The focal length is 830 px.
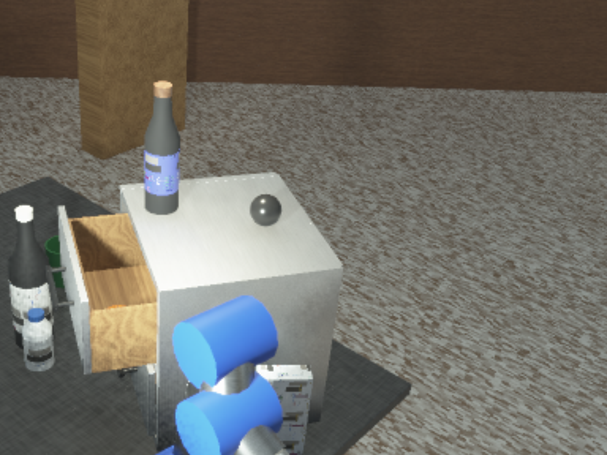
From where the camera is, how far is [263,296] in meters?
1.338

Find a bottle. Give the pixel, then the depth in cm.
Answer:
[27,275], 153.6 cm

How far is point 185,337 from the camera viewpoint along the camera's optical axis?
102.4 cm

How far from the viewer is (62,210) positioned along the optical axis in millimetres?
1467

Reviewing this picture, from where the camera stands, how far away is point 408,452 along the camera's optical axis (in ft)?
8.361

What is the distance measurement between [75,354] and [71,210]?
0.567 m

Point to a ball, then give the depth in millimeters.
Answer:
[264,209], 1419 millimeters

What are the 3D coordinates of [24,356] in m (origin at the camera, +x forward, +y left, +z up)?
(1.580, 0.536, -0.248)

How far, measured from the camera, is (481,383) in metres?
2.865

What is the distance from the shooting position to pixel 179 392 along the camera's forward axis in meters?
1.381

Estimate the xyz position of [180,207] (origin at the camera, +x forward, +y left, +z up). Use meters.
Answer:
(1.482, 0.220, 0.035)

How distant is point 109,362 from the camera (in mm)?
1330

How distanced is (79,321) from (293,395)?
0.371 meters

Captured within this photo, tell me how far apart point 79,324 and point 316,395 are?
1.491 feet

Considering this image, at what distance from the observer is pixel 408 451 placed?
255.4 cm
